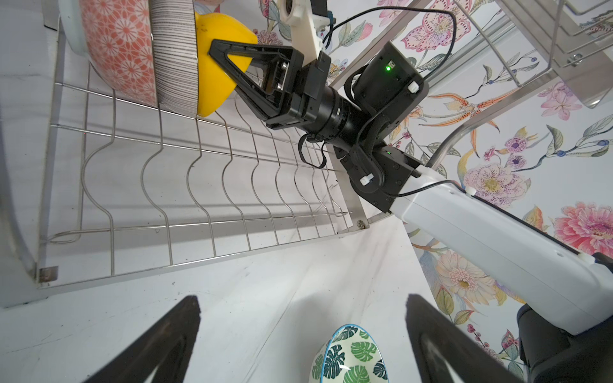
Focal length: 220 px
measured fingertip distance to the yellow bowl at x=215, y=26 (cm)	23.9
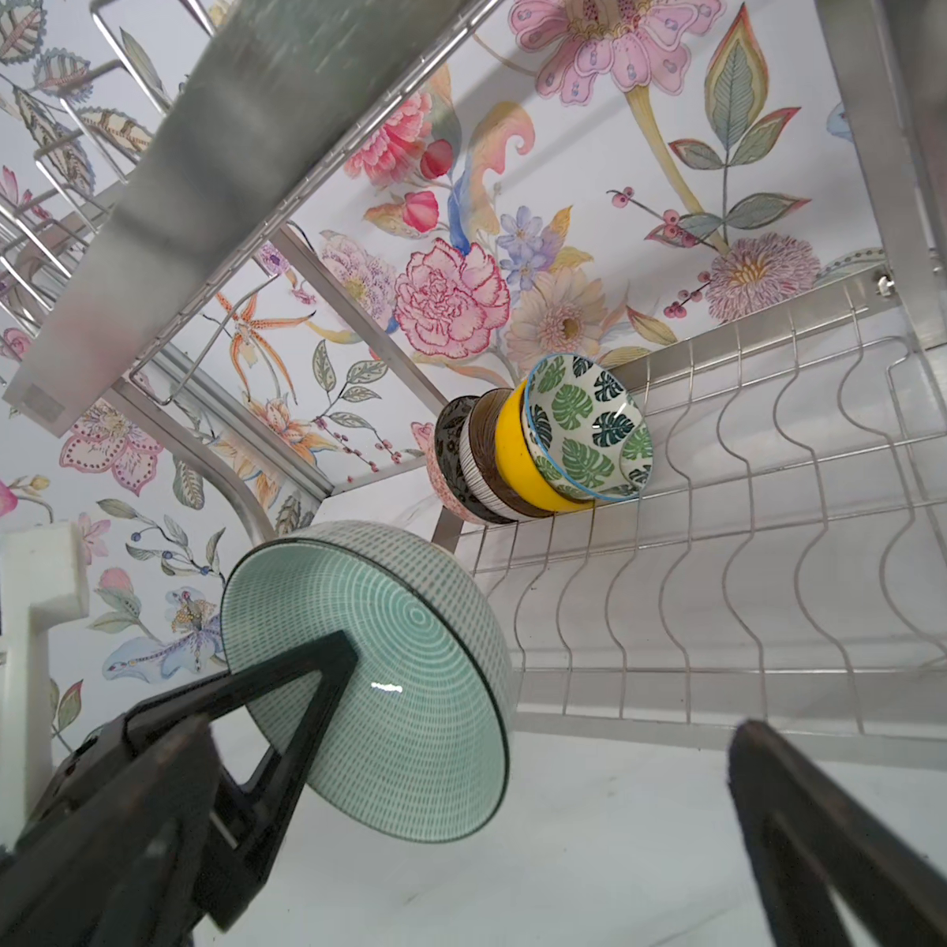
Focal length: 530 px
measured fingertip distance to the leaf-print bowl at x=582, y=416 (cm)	38.1
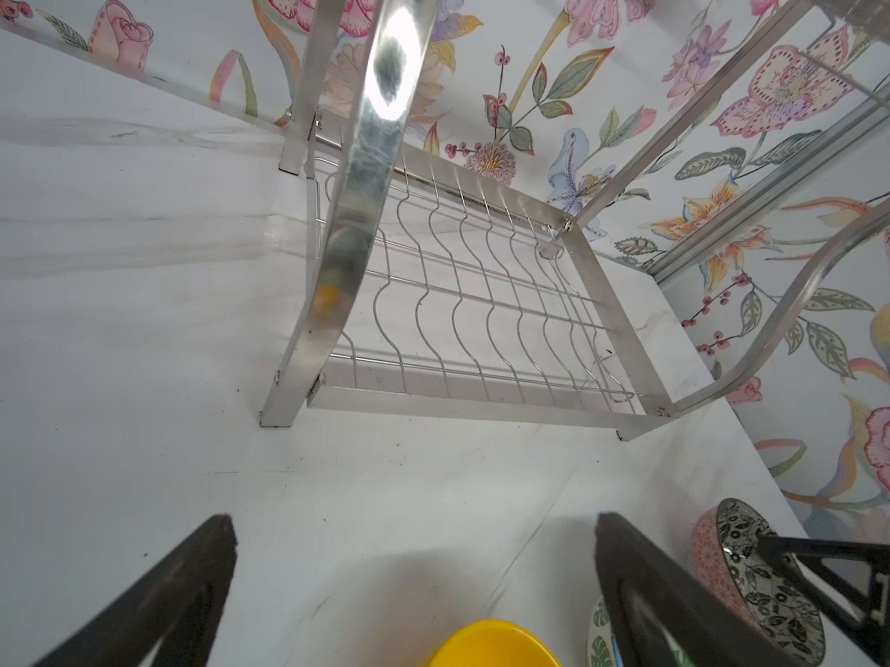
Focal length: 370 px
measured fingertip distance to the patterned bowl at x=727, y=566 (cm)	35.0
